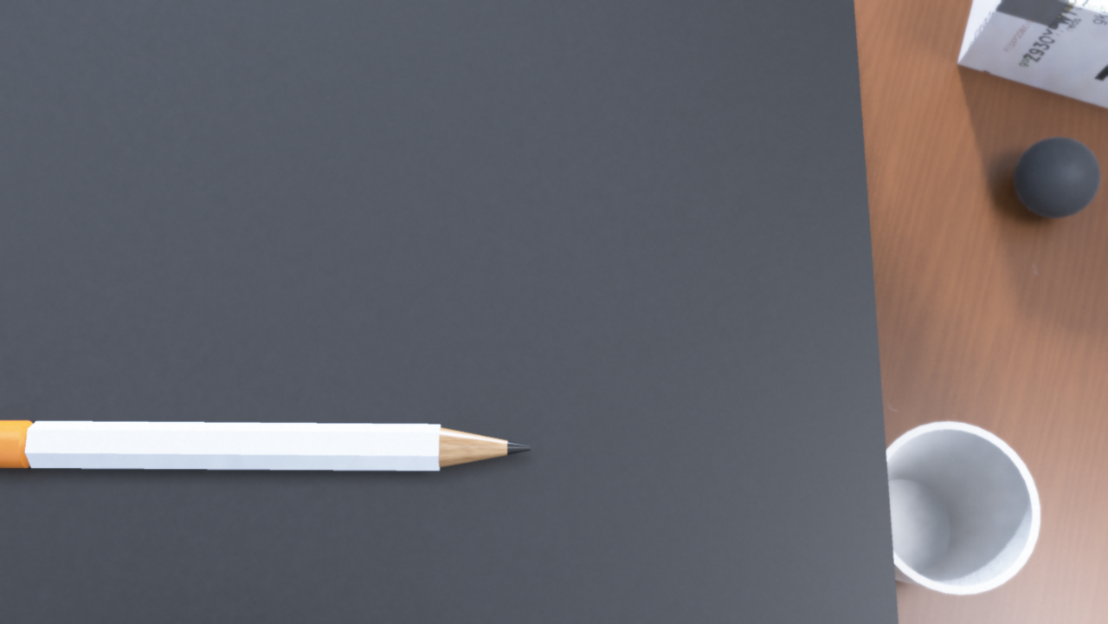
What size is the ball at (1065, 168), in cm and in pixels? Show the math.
Physical span ≈ 3.9 cm
Edge pixels: (1027, 207), (1087, 147)
Span in the image = √((1087 - 1027)² + (207 - 147)²) = 85 px
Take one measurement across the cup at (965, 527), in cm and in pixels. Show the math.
Physical span ≈ 7.0 cm
Edge pixels: (958, 423), (970, 593)
Span in the image = √((970 - 958)² + (593 - 423)²) = 170 px
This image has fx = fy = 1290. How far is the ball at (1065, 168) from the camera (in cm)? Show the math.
Distance = focal length · physical span / span in the image = 1290 · 3.9 / 85 = 59.2 cm
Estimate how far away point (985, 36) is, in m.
0.643
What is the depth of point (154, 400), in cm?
21.9
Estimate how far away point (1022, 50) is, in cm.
64.4
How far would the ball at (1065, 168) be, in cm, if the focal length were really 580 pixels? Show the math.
Distance = focal length · physical span / span in the image = 580 · 3.9 / 85 = 26.6 cm
